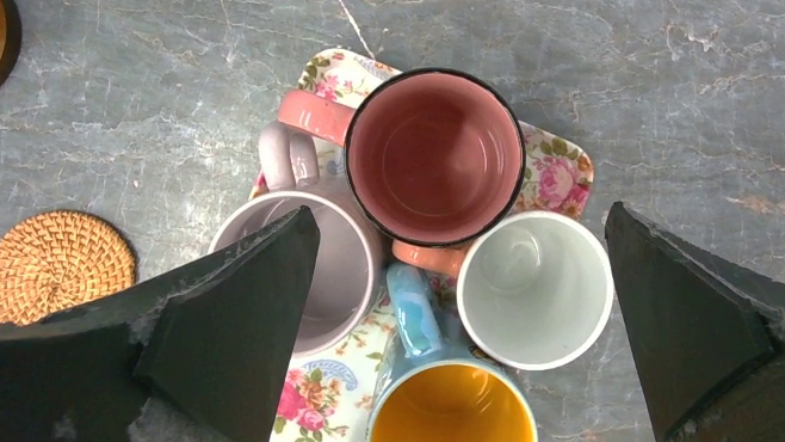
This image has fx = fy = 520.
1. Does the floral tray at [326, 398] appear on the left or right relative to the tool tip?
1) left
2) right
1
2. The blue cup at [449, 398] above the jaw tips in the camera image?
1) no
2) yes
1
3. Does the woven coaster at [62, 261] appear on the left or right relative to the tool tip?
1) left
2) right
1
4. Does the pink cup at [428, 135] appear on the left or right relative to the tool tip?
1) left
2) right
1
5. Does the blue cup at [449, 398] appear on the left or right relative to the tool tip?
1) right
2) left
2
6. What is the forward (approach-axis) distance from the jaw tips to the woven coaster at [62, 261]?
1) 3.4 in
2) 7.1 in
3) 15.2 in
1
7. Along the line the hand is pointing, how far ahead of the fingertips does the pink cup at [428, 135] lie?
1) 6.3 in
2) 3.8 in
1
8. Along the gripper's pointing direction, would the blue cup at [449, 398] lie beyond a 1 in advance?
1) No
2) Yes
1
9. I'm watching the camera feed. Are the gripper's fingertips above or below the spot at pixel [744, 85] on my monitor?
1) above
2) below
2
